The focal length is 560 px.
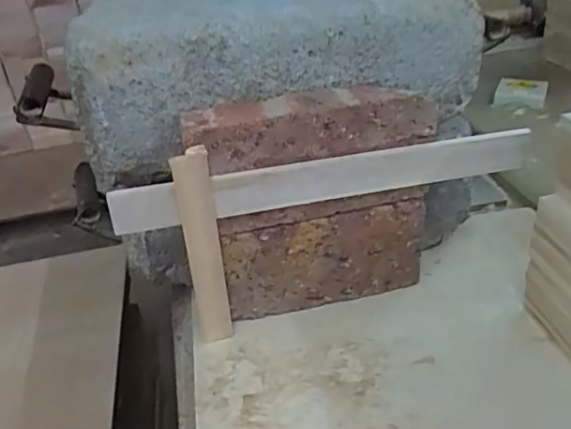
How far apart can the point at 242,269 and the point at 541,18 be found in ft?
2.88

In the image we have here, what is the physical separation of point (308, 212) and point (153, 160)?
13.8 cm

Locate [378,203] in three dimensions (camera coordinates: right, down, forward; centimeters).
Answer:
(8.1, -1.0, 49.3)

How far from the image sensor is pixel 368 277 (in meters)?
0.54

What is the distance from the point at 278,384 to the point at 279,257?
10.9 cm

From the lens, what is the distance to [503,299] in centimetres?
53.7

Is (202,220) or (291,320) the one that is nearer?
(202,220)

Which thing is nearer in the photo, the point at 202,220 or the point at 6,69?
the point at 202,220

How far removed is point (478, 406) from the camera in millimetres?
440

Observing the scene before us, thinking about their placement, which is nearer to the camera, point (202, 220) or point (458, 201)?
point (202, 220)

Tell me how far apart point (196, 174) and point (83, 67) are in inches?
4.63

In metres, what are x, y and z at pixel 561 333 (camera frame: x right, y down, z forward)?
(0.228, 0.098, 0.472)

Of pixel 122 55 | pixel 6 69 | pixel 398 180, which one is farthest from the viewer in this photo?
pixel 6 69

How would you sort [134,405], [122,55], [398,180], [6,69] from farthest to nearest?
[6,69] > [134,405] > [398,180] > [122,55]

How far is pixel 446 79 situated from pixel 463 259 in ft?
0.65

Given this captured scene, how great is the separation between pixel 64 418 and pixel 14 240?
1434mm

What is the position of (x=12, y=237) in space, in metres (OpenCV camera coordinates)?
(-0.994, 0.082, 2.024)

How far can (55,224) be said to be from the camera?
2.03m

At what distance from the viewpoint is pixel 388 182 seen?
0.48m

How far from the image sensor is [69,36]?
0.45 meters

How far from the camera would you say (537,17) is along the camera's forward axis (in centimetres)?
106.9

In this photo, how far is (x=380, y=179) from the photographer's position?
475 mm

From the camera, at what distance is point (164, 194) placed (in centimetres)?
43.4
